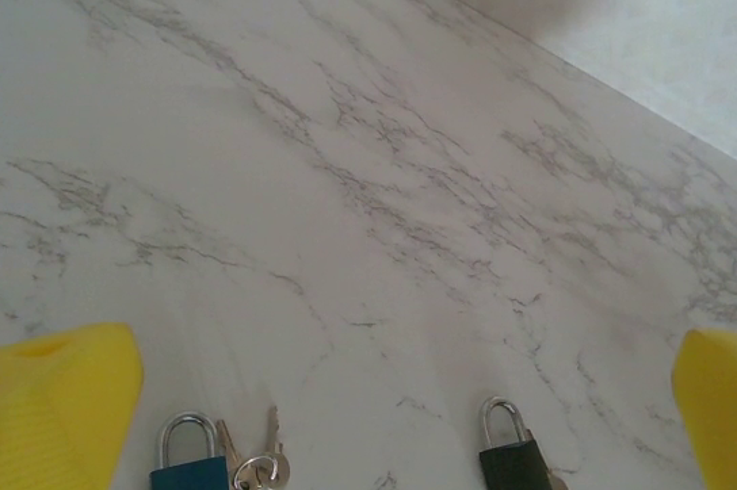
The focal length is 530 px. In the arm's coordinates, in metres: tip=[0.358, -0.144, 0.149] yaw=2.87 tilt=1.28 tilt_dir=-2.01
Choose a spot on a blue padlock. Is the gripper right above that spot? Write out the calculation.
Blue padlock: pixel (191, 487)
Spot straight below the gripper: (215, 489)
Offset right in the picture ≈ -0.008 m
Offset up in the picture ≈ -0.001 m
Picture right, in the arm's axes = (cos(yaw), sin(yaw)) = (cos(2.87), sin(2.87)) = (-0.963, 0.268)
Picture up, in the arm's axes = (-sin(yaw), cos(yaw)) = (-0.268, -0.963)
Move = offset right · picture right + offset up · picture up = -0.008 · (-0.963, 0.268) + (-0.001) · (-0.268, -0.963) = (0.008, -0.001) m
Goal = tip + move = (0.358, -0.144) + (0.008, -0.001) = (0.366, -0.145) m
Length of the move = √(0.008² + (-0.001)²) = 0.008 m
Lined up (within 0.02 m)? 0.008 < 0.02, so yes
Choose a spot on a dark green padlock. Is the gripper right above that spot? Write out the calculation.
Dark green padlock: pixel (516, 474)
Spot straight below the gripper: (215, 489)
Offset right in the picture ≈ 0.131 m
Offset up in the picture ≈ 0.021 m
Picture right, in the arm's axes = (cos(yaw), sin(yaw)) = (cos(2.87), sin(2.87)) = (-0.963, 0.268)
Picture up, in the arm's axes = (-sin(yaw), cos(yaw)) = (-0.268, -0.963)
Move = offset right · picture right + offset up · picture up = 0.131 · (-0.963, 0.268) + 0.021 · (-0.268, -0.963) = (-0.132, 0.015) m
Goal = tip + move = (0.358, -0.144) + (-0.132, 0.015) = (0.226, -0.129) m
Length of the move = √((-0.132)² + 0.015²) = 0.133 m
Lined up (within 0.02 m)? 0.133 ≥ 0.02, so no
